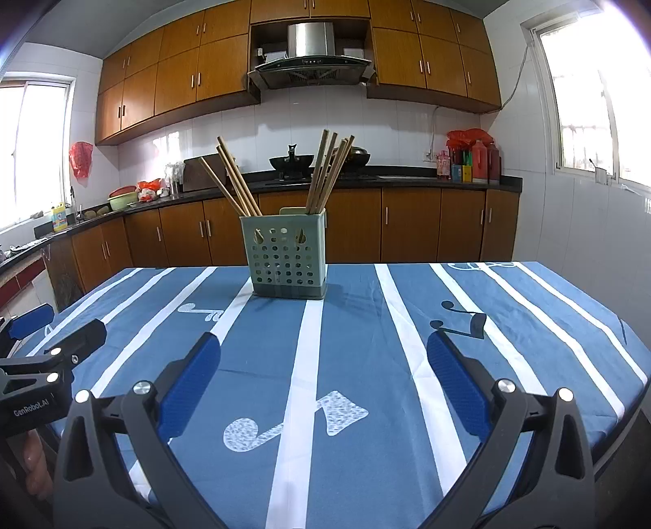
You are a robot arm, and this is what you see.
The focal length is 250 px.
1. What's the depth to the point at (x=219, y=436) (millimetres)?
175
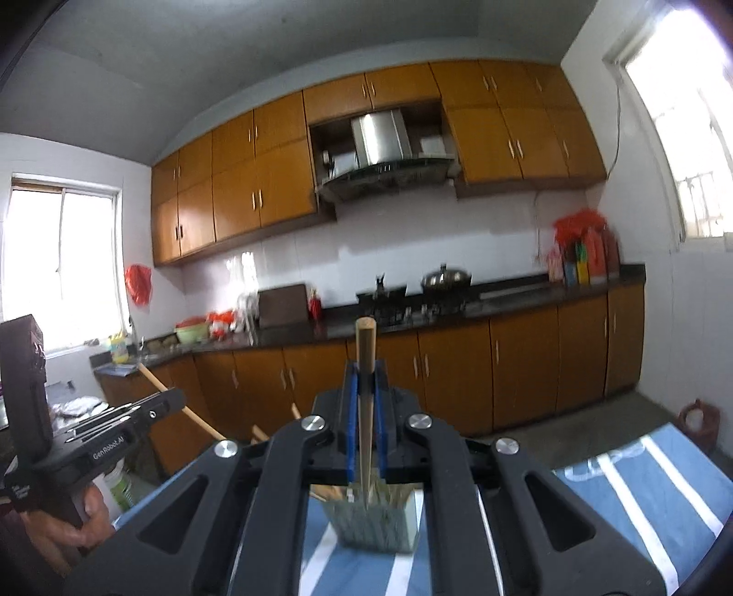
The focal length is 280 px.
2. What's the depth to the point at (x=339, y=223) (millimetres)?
2016
